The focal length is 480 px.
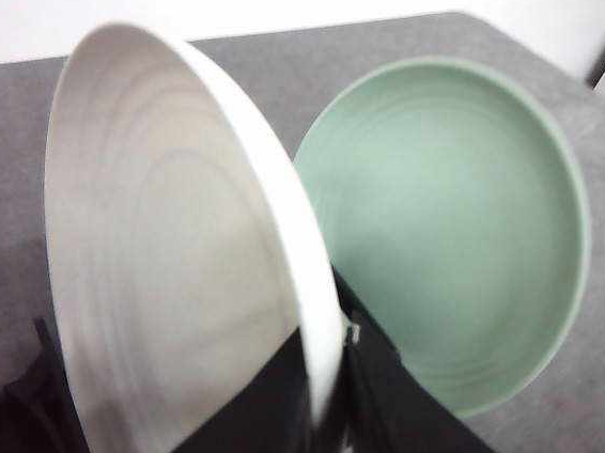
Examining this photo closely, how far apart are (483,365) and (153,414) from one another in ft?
0.552

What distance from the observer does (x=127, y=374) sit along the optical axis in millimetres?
232

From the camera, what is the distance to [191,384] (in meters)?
0.187

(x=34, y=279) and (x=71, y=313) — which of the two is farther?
(x=34, y=279)

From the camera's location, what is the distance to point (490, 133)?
0.869 feet

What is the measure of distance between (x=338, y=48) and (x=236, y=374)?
0.575 meters

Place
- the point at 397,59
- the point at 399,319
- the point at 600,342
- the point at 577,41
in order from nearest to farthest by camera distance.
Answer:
1. the point at 399,319
2. the point at 600,342
3. the point at 397,59
4. the point at 577,41

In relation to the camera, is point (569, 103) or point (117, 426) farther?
point (569, 103)

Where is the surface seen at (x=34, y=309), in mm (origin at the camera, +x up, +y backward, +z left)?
(-54, -330, 173)

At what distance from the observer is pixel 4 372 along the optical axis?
11.82 inches

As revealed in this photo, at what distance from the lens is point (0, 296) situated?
1.091 ft

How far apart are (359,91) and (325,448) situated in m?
0.259

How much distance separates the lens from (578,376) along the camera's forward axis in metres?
0.361

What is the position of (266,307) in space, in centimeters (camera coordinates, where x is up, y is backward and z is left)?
(-2.5, -15.0, 1.1)

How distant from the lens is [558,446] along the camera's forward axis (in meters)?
0.322

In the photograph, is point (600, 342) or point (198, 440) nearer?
point (198, 440)

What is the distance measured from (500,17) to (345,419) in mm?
984

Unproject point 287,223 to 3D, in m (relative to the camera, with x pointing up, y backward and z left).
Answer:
(0.001, -0.092, 0.003)

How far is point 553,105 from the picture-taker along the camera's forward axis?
2.149ft

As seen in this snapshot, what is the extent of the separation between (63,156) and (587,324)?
0.401 metres

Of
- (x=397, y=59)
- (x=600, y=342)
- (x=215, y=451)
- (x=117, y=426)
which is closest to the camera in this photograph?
(x=215, y=451)

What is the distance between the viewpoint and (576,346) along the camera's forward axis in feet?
1.243

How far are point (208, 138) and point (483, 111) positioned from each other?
17.5 cm
